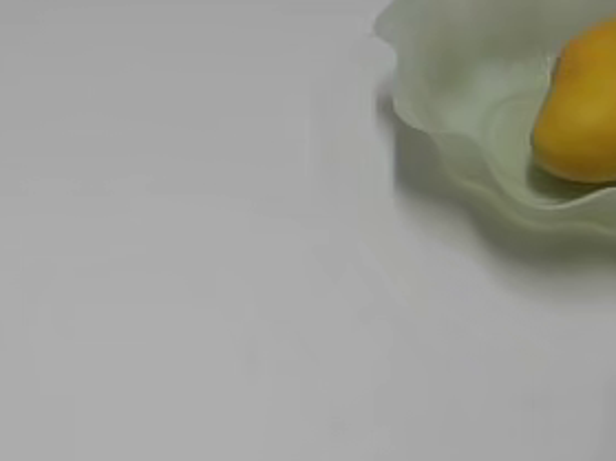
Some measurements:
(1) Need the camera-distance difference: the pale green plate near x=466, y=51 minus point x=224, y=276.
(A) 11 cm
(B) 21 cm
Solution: A
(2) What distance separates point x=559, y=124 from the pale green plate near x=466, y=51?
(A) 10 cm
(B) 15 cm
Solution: A
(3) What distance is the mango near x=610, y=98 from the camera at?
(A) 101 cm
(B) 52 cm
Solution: B
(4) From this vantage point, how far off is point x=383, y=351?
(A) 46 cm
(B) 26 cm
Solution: A
